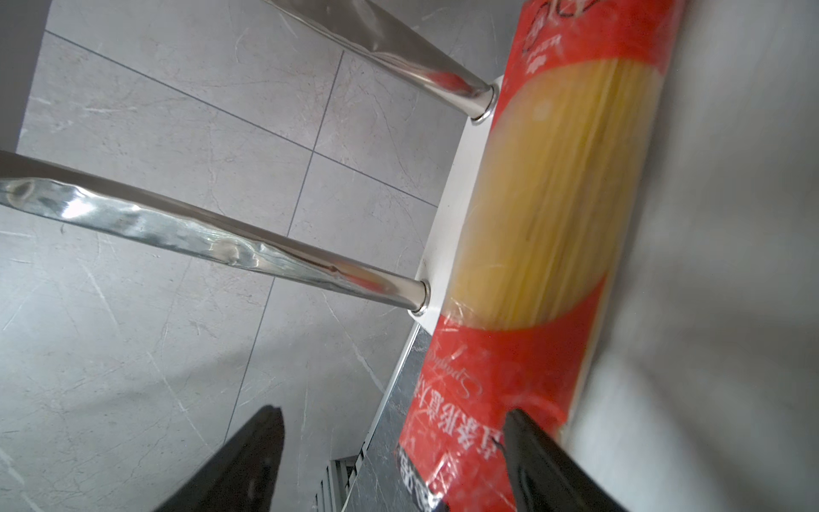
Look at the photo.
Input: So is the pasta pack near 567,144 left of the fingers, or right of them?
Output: right
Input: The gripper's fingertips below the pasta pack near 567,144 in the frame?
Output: yes
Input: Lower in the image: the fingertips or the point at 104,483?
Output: the point at 104,483
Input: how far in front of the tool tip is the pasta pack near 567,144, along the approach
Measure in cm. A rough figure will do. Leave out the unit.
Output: 6
